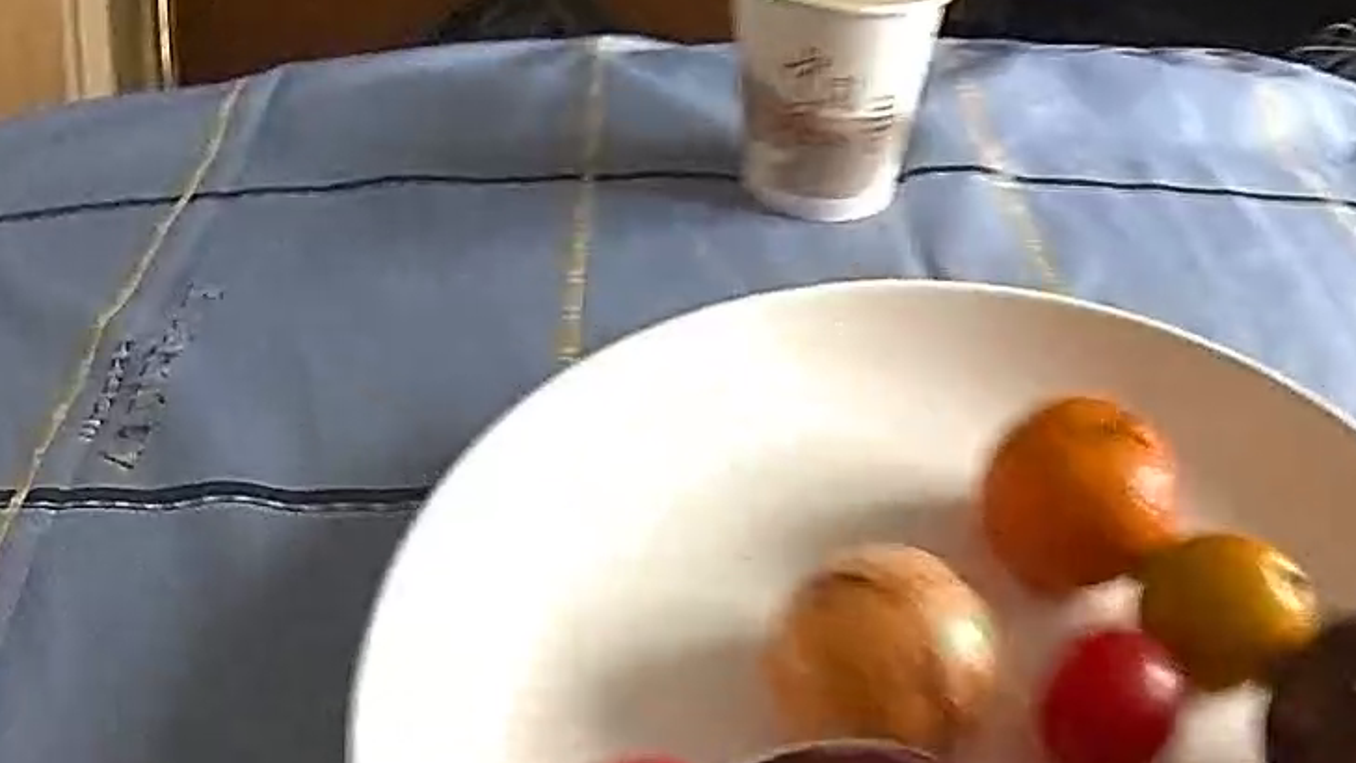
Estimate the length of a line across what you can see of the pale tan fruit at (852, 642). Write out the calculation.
True span ~ 4.4 cm
Endpoints: (772, 629), (1001, 668)
Apparent span = sqrt((1001 - 772)**2 + (668 - 629)**2) = 232 px
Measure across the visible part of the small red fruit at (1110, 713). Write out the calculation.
True span ~ 2.7 cm
Endpoints: (1048, 674), (1165, 747)
Apparent span = sqrt((1165 - 1048)**2 + (747 - 674)**2) = 138 px
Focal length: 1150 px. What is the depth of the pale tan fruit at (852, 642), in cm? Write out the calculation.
Distance = focal length * true span / apparent span = 1150 * 4.4 / 232 = 21.8 cm
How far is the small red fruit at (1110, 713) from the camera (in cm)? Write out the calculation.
Distance = focal length * true span / apparent span = 1150 * 2.7 / 138 = 22.5 cm
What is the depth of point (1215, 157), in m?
0.461
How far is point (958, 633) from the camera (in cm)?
21.1
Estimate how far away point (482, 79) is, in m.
0.428
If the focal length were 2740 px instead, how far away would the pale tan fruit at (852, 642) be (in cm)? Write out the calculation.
Distance = focal length * true span / apparent span = 2740 * 4.4 / 232 = 52.0 cm
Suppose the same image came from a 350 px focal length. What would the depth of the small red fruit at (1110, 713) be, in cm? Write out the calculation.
Distance = focal length * true span / apparent span = 350 * 2.7 / 138 = 6.8 cm
